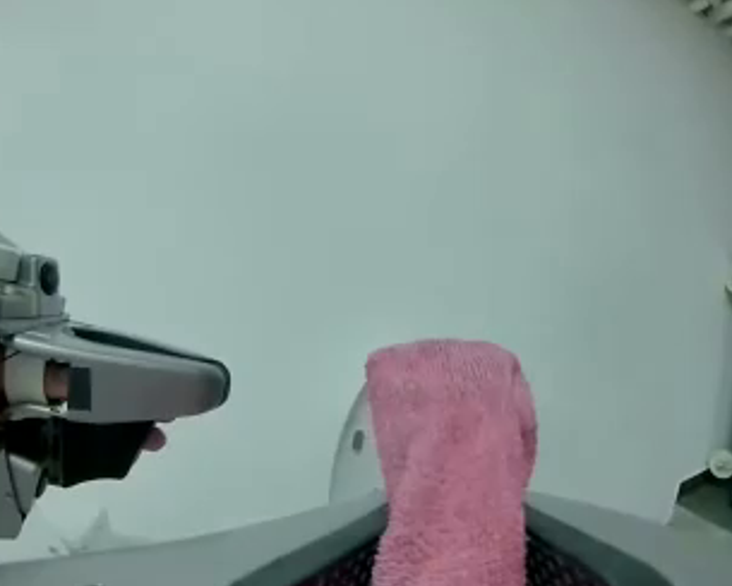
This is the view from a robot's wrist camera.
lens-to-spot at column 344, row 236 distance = 31.0 inches
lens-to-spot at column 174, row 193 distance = 28.6 inches
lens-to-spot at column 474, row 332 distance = 33.2 inches
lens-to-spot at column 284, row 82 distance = 30.0 inches
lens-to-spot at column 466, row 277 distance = 33.0 inches
